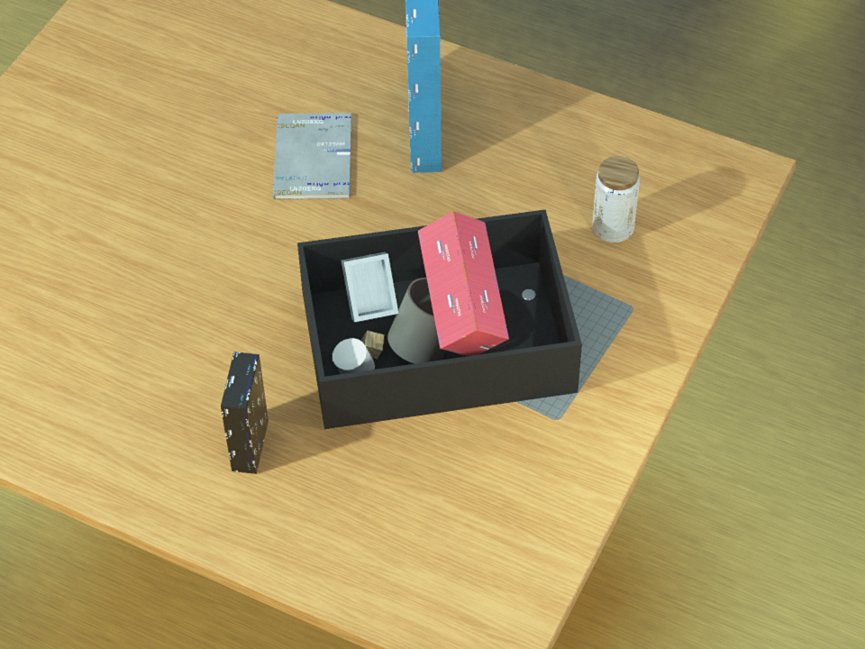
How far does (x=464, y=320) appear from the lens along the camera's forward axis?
2.714 m

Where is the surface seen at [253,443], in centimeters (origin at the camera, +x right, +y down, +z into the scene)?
(-25.4, 16.9, 271.4)

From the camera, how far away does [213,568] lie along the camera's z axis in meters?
2.670

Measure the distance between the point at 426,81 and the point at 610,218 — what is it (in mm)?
355

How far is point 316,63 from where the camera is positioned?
10.718 ft

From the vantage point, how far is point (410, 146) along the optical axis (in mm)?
3062

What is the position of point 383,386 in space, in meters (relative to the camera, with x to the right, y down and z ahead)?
(-0.071, 0.089, 2.748)

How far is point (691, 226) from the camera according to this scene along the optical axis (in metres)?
3.038

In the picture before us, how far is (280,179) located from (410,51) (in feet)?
1.116

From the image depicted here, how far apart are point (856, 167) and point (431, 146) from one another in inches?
48.38

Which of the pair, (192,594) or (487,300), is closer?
(487,300)

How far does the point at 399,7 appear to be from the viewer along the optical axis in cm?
422.7

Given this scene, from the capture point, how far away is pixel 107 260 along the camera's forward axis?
9.868 ft

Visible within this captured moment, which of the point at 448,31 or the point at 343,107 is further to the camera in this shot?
the point at 448,31

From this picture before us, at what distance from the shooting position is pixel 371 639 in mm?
2601

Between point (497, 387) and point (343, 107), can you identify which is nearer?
point (497, 387)

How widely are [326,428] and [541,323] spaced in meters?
0.374
